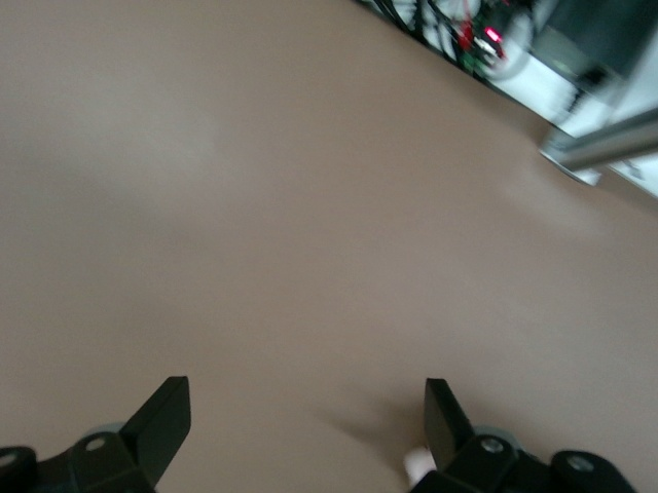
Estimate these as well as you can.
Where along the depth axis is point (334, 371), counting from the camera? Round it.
0.52 m
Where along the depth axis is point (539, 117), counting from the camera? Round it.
0.53 m
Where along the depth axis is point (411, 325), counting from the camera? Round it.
0.53 m
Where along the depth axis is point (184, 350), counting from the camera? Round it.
0.51 m
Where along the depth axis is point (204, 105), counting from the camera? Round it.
0.50 m
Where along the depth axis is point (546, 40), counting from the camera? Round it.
0.49 m
